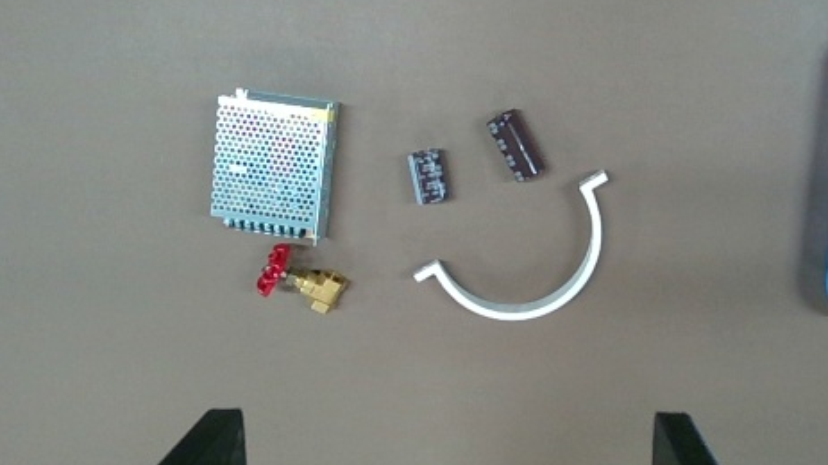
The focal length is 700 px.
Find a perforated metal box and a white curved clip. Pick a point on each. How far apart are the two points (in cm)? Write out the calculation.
Perforated metal box: at (274, 136), depth ≈ 61.2 cm
White curved clip: at (532, 310), depth ≈ 63.9 cm
Gap across the image ≈ 27.8 cm
Depth gap = 63.9 - 61.2 = 2.7 cm
Straight-line distance = √(gap across the image² + depth gap²) = √(27.8² + 2.7²) = 27.9 cm
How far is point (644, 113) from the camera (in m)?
0.630
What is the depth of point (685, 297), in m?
0.653
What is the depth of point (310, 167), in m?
0.613
